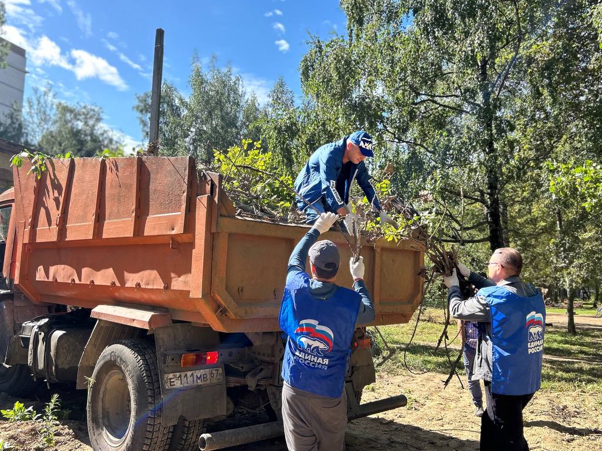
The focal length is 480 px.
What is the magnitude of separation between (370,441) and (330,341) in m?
2.94

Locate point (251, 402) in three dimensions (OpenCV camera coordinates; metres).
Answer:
(-0.41, 1.47, 4.04)

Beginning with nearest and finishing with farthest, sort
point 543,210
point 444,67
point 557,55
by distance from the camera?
point 557,55 < point 444,67 < point 543,210

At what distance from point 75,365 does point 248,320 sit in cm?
270

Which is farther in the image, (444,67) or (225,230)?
(444,67)

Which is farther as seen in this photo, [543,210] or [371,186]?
[543,210]

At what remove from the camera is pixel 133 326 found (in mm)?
3988

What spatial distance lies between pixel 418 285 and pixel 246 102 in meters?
26.1

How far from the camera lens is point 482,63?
1101 cm

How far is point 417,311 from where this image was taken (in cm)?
526

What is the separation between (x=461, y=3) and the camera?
1042cm

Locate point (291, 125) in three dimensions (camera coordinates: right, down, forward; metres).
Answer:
(-0.28, -2.91, 13.79)

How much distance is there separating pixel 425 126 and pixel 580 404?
7340 millimetres

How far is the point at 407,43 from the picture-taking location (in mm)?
11522

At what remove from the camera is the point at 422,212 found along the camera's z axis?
4.41 meters

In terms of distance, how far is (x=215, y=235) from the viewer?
10.9 ft

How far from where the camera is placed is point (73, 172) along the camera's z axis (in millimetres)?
4935

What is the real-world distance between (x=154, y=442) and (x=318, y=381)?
177 cm

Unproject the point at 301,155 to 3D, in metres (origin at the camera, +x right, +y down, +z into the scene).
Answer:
(0.02, -1.94, 13.07)

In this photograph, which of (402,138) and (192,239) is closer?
(192,239)

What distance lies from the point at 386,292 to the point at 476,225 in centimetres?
886

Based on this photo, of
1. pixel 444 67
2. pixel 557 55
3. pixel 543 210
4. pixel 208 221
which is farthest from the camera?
pixel 543 210

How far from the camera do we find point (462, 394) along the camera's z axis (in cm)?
730
